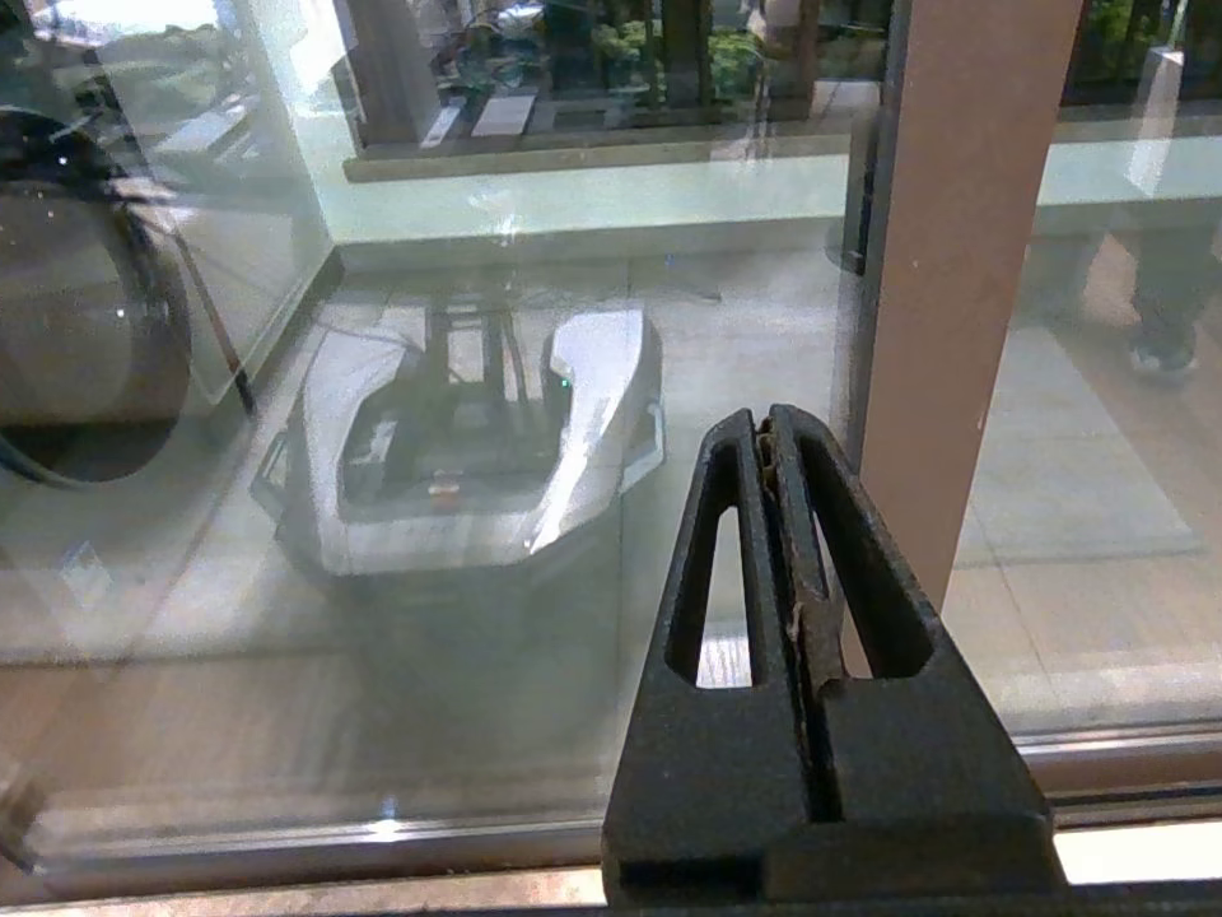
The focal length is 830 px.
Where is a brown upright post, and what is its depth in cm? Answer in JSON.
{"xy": [962, 255], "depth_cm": 50.9}
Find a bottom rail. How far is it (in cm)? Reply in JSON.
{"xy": [1218, 750], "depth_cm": 120.5}
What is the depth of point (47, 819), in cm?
105.0
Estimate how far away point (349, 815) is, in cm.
114.4
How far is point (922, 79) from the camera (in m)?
0.44
